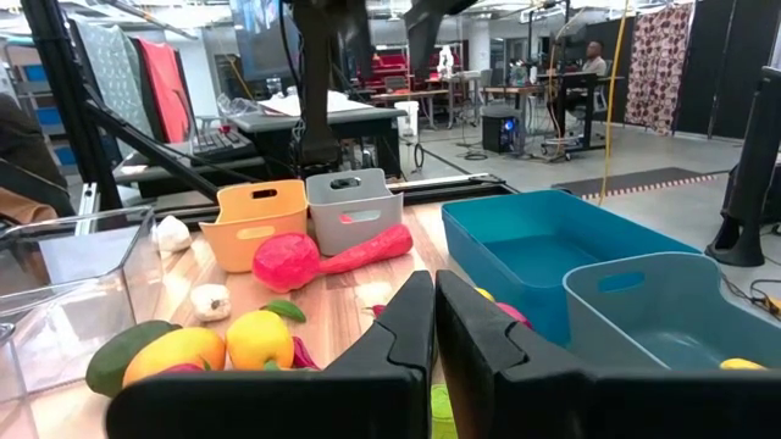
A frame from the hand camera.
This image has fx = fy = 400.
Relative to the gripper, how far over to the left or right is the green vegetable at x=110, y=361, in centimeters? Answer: It comes to 23.7 centimeters to the left.
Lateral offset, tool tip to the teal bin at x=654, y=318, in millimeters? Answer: 223 millimeters to the right, approximately.
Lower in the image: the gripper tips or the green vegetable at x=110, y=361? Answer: In the image, the green vegetable at x=110, y=361 appears lower than the gripper tips.
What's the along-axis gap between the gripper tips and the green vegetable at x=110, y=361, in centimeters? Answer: Close to 15.6 centimeters.
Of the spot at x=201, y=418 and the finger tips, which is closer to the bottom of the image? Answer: The spot at x=201, y=418 is closer to the bottom edge than the finger tips.
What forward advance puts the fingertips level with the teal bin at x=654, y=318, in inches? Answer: Roughly 8.3 inches.
